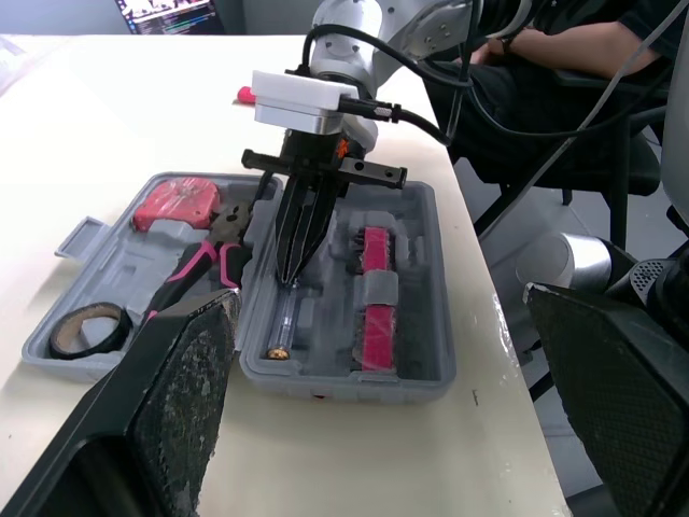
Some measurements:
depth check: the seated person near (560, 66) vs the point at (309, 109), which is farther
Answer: the seated person near (560, 66)
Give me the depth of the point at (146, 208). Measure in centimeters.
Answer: 31.9 cm
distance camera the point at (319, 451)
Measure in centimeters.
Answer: 21.3 cm
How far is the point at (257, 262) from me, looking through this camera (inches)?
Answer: 11.0 in
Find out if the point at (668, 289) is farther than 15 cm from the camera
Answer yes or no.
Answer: yes
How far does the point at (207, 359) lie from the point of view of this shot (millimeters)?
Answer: 79 mm
